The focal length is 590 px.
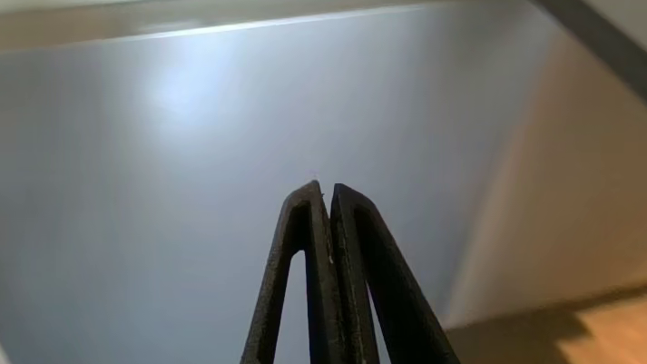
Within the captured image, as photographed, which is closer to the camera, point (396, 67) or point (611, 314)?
point (396, 67)

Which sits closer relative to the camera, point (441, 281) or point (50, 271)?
point (50, 271)

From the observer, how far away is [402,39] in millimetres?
549

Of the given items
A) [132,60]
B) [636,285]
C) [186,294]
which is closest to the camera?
[132,60]

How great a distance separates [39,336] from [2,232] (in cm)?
17.2

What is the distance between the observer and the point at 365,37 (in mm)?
534

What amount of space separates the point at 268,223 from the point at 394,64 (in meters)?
0.216

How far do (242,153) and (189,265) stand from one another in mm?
162

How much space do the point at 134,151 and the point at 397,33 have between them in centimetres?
26.1

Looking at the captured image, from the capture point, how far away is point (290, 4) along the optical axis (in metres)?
0.520

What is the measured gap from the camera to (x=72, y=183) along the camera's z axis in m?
0.529

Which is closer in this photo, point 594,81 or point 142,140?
point 142,140

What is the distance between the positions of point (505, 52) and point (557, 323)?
0.835 metres

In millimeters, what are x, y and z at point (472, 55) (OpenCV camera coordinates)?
(140, -121, 588)

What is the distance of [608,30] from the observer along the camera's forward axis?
1.539 feet

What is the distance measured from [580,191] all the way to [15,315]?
807mm

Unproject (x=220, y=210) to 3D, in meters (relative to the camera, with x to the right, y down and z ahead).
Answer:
(-0.111, 0.029, 0.612)

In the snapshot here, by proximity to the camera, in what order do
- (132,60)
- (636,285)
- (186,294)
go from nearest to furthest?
1. (132,60)
2. (186,294)
3. (636,285)

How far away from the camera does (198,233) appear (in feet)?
2.047

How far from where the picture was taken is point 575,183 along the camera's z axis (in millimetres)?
914

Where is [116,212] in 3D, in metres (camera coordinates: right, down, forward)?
(-0.208, 0.030, 0.568)

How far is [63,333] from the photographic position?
2.154ft

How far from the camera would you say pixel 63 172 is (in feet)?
1.702
